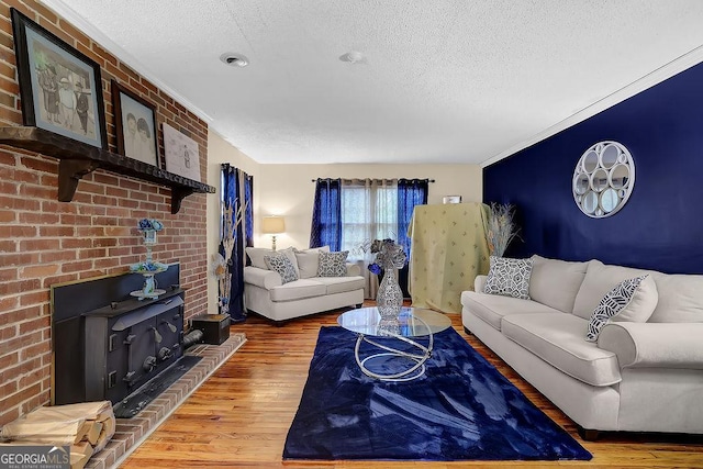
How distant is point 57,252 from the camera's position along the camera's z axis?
1824 mm

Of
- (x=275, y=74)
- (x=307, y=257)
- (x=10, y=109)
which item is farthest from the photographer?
(x=307, y=257)

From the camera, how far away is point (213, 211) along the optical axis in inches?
158

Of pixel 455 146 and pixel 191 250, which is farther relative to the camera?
pixel 455 146

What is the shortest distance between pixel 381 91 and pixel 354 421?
7.92ft

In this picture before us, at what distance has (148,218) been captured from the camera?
2664mm

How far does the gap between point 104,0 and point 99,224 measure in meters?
1.22

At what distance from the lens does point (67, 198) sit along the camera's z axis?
1.83 m

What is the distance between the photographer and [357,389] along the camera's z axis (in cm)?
248

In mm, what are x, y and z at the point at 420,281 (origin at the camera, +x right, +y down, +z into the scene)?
(1024, 705, 5188)

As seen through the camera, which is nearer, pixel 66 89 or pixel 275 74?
pixel 66 89

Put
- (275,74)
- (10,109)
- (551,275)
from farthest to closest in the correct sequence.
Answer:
(551,275)
(275,74)
(10,109)

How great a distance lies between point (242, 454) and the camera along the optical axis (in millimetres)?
1811

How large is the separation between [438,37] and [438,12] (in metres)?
0.24

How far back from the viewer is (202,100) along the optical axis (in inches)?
121

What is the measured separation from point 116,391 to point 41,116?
5.00 feet

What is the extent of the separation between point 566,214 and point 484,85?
1822mm

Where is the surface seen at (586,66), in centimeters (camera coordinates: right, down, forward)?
(163, -117, 242)

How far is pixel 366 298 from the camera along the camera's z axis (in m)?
5.76

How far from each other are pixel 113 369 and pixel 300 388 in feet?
3.92

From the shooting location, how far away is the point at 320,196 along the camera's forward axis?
578 cm

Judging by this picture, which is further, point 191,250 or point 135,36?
point 191,250

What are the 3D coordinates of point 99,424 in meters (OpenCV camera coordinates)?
(-1.21, 0.91, 1.66)
